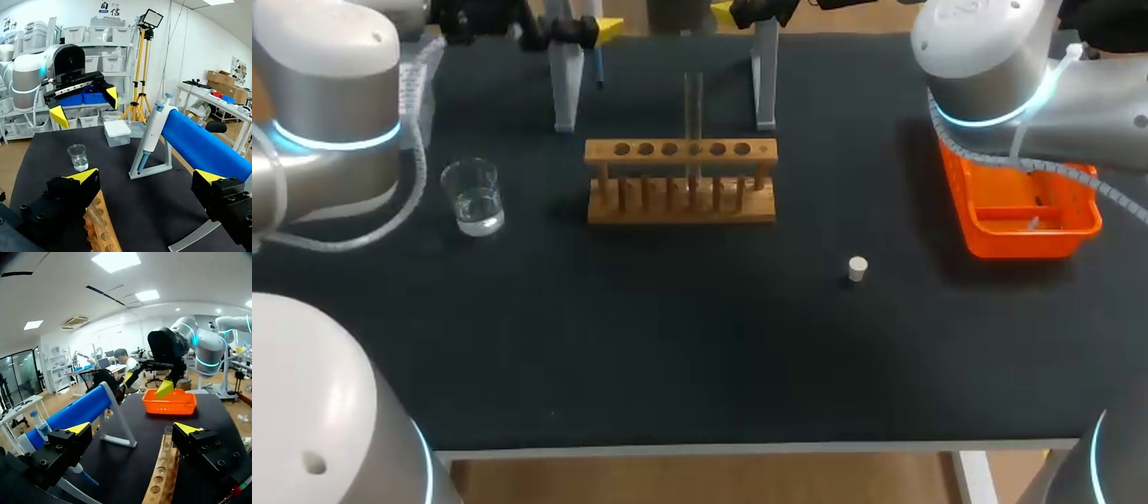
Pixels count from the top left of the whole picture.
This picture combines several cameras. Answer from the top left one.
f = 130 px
The segment joining the pipette located at (150, 131) and the spot at pixel (39, 155) has a length of 52.6 cm.
Of the pipette located at (150, 131) and the spot at pixel (43, 172), the lower depth value goes to the pipette located at (150, 131).
Looking at the spot at pixel (125, 150) and the spot at pixel (202, 92), what sits nearer the lens is the spot at pixel (125, 150).
Weighing the spot at pixel (251, 89) against the spot at pixel (168, 86) for camera distance, the nearer is the spot at pixel (168, 86).
The Euclidean distance from the spot at pixel (43, 172) to the spot at pixel (251, 89) measures 632.4 cm.
From where the picture was taken, the spot at pixel (39, 155) is about 50.5 cm away.
The distance of the spot at pixel (168, 86) from the spot at pixel (125, 150) is about 241.8 cm.
